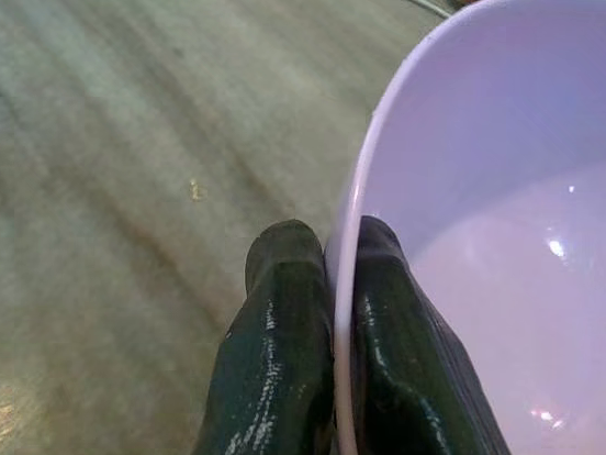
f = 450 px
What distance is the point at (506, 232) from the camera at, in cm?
13.7 centimeters
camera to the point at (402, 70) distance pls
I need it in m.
0.079 meters
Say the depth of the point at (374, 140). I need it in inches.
3.0 inches
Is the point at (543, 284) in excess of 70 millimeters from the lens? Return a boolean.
true
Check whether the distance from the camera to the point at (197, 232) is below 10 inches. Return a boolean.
true
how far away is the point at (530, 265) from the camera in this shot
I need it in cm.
13.5 centimeters
